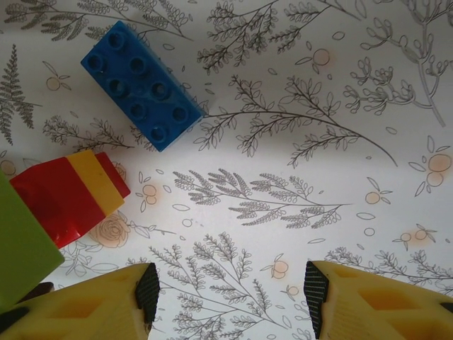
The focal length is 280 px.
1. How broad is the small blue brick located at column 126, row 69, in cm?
3.3 centimeters
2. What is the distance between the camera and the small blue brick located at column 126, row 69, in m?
0.143 meters
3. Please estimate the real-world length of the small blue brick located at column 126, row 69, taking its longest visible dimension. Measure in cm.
6.3 centimeters
